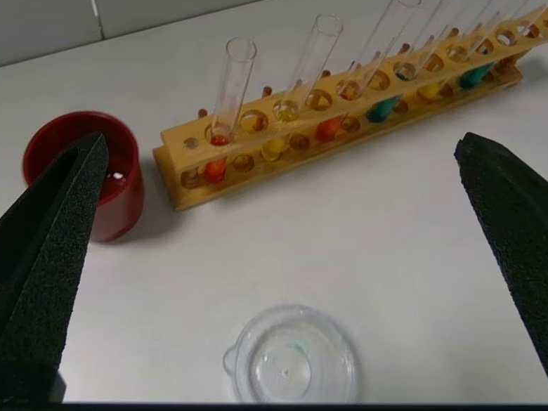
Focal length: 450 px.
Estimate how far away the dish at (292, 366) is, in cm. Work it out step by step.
Physical span ~ 10.8 cm
Edge pixels: (224, 354), (357, 354)
Span in the image = 357 - 224 = 133 px
Distance = focal length * physical span / span in the image = 450 * 10.8 / 133 = 36.5 cm
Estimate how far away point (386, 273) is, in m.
0.403
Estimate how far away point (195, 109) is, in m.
0.464
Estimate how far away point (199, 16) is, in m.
0.524
